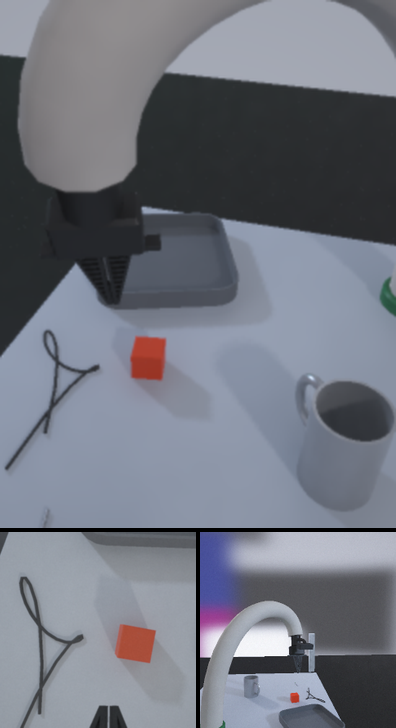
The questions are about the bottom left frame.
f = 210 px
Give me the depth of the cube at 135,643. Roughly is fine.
The cube at 135,643 sits about 8 inches away.
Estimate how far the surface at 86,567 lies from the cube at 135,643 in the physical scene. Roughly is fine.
About 4 inches apart.
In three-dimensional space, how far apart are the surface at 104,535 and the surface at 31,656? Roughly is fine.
roughly 6 inches
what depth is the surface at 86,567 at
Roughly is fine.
Roughly 9 inches from the viewpoint.
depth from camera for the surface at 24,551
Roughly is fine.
It's 9 inches away.
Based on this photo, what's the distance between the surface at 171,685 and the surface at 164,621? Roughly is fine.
I get 3 inches.
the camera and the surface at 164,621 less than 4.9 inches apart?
No.
